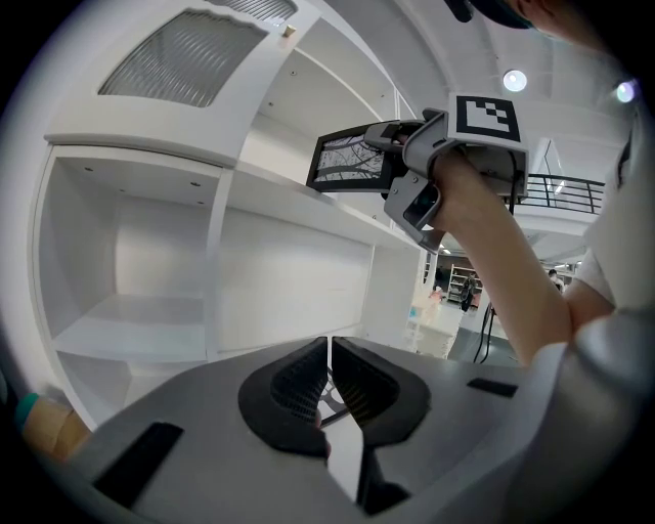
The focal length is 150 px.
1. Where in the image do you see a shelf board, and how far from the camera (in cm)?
<277, 189>, 22 centimeters
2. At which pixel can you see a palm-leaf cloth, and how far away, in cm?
palm-leaf cloth not found
